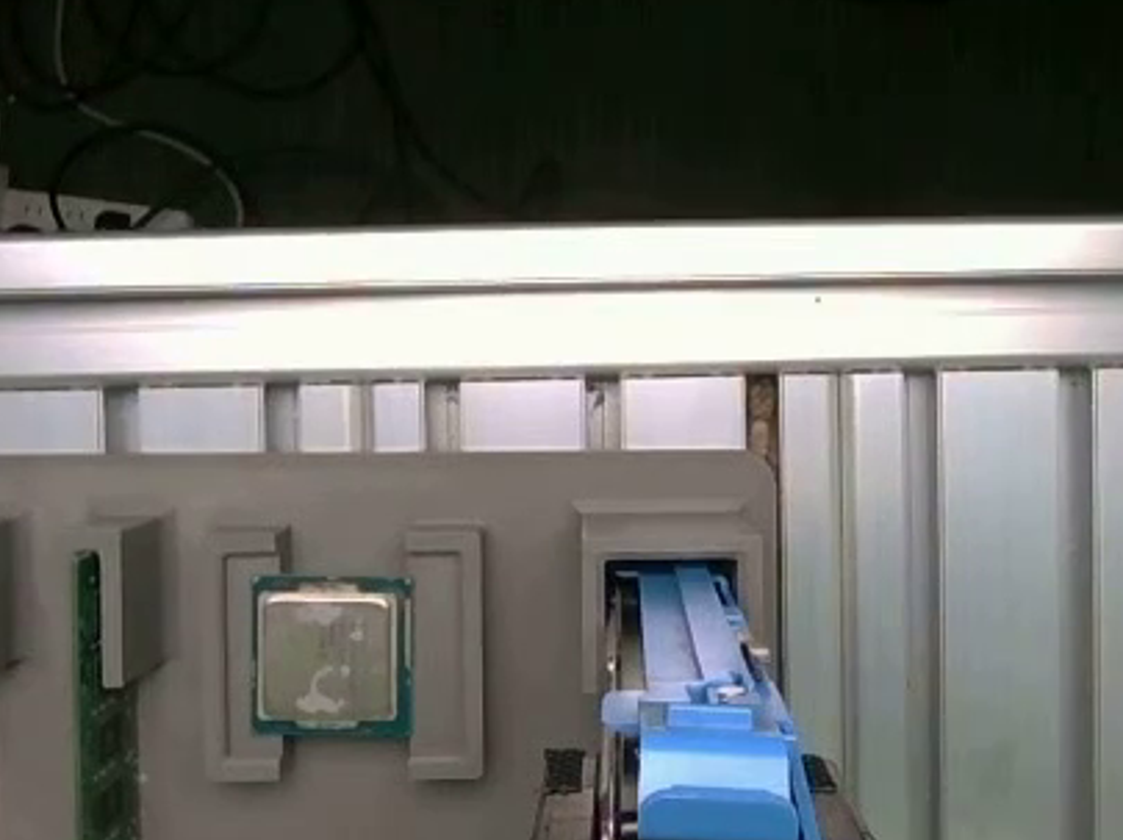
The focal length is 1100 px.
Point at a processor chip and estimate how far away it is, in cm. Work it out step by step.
Location: (334, 636)
Endpoints: (331, 580), (331, 733)
Size in the image = 733 - 580 = 153 px
True size ≈ 3.6 cm
Distance from the camera = focal length × true size / size in the image = 1100 × 3.6 / 153 = 25.9 cm
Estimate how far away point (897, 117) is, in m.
1.115
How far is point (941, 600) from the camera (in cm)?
27.8
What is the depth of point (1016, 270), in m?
0.278
